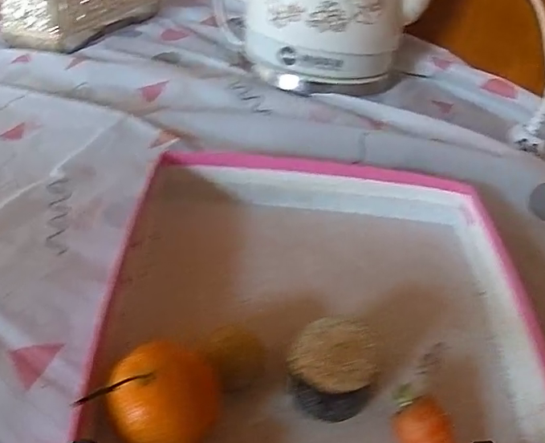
Of the small brown fruit located at (235,356) and the white kettle located at (325,6), the shallower in depth is the small brown fruit.
Of pixel (103,58) and pixel (58,318), the shallower in depth is pixel (58,318).
Of pixel (288,396) and the pink-rimmed tray located at (510,285), the shallower in depth is pixel (288,396).
Of pixel (169,410) and pixel (351,18), the shallower in depth is pixel (169,410).
Of pixel (111,3) and pixel (20,402), the shallower in depth is pixel (20,402).
Measured point to point, the pink-rimmed tray located at (510,285) and the white kettle located at (325,6) are 28 centimeters apart.
Taking depth into account, the small brown fruit located at (235,356) and pixel (351,18) are 32 centimeters apart.
